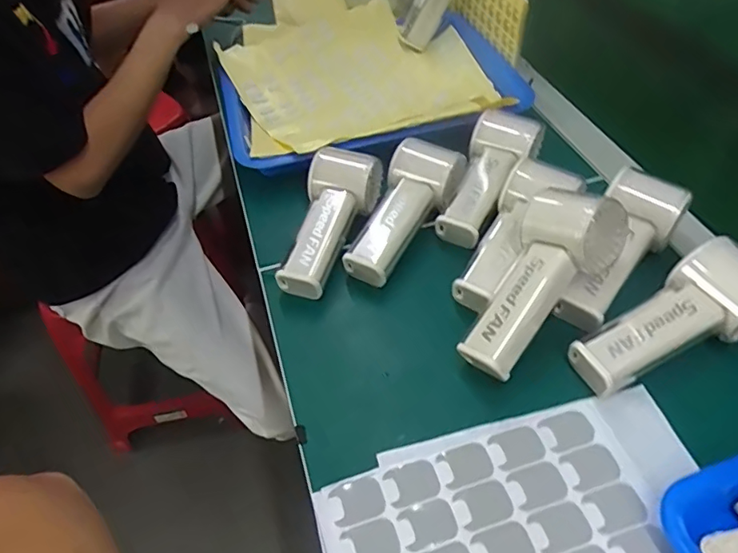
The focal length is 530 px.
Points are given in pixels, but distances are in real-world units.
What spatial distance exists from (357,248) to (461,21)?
1.362 feet

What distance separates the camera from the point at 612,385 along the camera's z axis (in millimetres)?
360

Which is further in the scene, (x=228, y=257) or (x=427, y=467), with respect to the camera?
(x=228, y=257)

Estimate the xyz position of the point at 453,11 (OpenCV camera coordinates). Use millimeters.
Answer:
(109, -341, 686)

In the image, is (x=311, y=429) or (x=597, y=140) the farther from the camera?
(x=597, y=140)

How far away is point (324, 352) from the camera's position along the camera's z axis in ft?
1.39

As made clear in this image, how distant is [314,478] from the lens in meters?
0.35

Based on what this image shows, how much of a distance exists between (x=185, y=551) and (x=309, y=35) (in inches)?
41.61

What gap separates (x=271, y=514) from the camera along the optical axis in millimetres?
1136

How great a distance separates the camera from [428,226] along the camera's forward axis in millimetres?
487

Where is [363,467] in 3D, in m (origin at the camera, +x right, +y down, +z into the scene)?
(-0.004, 0.127, 0.355)

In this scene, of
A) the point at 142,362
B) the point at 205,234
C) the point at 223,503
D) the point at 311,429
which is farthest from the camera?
the point at 142,362

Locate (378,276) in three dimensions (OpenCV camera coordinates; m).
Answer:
(0.008, 0.000, 0.443)

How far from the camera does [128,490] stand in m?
1.16

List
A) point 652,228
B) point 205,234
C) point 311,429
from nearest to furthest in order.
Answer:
point 311,429
point 652,228
point 205,234

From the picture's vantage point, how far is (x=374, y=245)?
1.515 feet

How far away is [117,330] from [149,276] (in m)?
0.10

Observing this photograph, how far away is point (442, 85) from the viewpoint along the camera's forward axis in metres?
0.63

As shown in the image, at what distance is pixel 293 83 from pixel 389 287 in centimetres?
32.8

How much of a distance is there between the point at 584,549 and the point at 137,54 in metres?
0.66

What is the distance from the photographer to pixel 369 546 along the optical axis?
32.2cm

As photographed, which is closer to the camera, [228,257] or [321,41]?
[321,41]

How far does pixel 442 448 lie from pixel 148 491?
102.5 centimetres
